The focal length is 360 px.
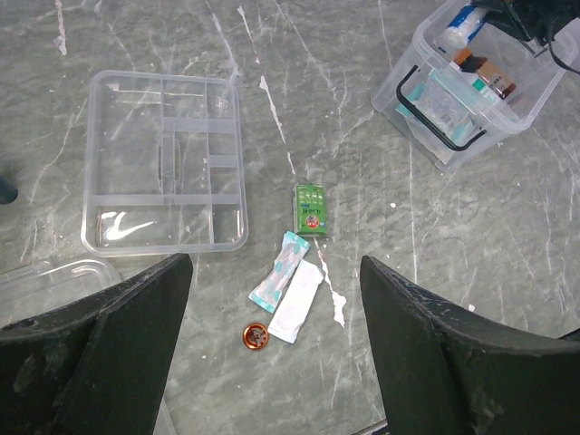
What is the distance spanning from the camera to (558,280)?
1.597 ft

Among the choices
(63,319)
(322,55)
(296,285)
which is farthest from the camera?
(322,55)

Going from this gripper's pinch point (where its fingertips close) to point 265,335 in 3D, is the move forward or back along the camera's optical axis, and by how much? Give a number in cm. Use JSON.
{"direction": "forward", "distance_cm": 21.0}

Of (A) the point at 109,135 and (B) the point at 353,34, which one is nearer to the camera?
(A) the point at 109,135

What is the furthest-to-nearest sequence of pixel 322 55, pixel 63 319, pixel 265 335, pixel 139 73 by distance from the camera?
pixel 322 55 > pixel 139 73 > pixel 265 335 > pixel 63 319

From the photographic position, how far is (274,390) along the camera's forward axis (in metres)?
0.35

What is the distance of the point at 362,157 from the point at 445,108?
115 mm

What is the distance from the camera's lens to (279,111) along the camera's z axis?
0.45 m

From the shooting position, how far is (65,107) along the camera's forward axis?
38.2 centimetres

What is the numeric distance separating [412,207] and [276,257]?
0.654 feet

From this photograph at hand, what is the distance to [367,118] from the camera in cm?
48.5

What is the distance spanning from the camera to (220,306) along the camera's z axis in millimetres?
362

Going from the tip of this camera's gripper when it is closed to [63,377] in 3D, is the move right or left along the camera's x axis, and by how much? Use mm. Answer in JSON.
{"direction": "left", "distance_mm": 44}

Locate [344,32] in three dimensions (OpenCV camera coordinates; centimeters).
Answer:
(8.3, -27.9, 52.4)

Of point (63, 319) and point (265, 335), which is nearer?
point (63, 319)

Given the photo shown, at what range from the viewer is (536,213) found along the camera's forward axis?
0.51m

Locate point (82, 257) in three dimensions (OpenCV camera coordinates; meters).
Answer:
(-0.201, 0.037, 0.342)

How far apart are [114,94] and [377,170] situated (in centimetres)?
33.0

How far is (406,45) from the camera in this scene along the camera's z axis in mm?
551

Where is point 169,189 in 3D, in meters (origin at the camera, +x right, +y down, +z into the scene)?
(-0.129, -0.033, 0.385)

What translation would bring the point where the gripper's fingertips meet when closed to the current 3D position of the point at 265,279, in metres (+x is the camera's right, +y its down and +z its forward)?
(-0.027, 0.045, 0.229)

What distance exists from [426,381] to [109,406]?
7.3 cm

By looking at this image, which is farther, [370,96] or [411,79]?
[370,96]

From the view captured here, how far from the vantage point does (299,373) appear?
1.189 feet

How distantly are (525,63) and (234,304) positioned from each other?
53.9 cm

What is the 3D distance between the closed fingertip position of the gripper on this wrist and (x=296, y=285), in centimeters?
24.1

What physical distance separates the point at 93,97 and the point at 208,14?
0.657 ft
